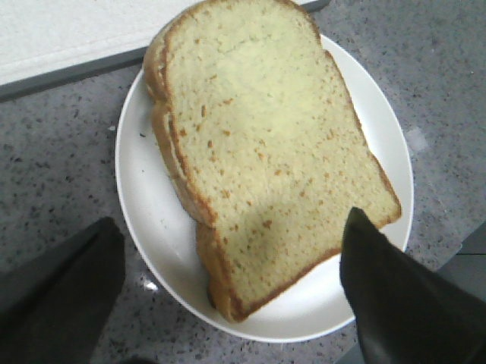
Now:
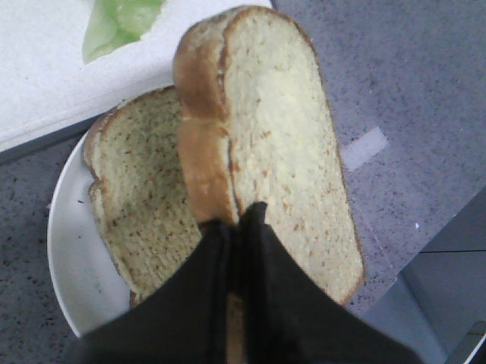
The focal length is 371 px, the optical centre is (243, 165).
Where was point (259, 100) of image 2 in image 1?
moved
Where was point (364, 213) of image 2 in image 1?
[427, 173]
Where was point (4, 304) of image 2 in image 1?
[64, 220]
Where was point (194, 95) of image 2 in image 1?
moved
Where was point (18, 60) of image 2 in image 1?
out of view
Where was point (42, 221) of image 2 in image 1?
[105, 142]
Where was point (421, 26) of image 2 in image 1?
out of view
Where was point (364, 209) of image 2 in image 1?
[428, 169]
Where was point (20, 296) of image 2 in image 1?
[81, 213]
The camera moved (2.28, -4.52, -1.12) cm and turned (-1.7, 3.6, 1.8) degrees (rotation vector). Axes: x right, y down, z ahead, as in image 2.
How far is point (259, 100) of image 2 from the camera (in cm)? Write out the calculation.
Same point in image 1: it moved, so can't triangulate
Estimated depth ≈ 13.4 cm
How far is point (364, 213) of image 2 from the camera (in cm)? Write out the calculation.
Same point in image 1: (427, 173)
Lens distortion: small
With the camera's turn undone = (427, 173) rotated by (1.7, -3.6, -1.8) degrees = (399, 157)
Parallax in y = 157 - 213 = -56 px
Pixels from centre = 157 - 165 = -8 px
Depth = (focal length * move down - pixels from centre * move ahead) / parallax = (371 * (-4.52) - (-8) * (-1.12)) / (-56) = (-1676.92 - 8.96) / (-56) = -1685.88 / (-56) = 30.1 cm
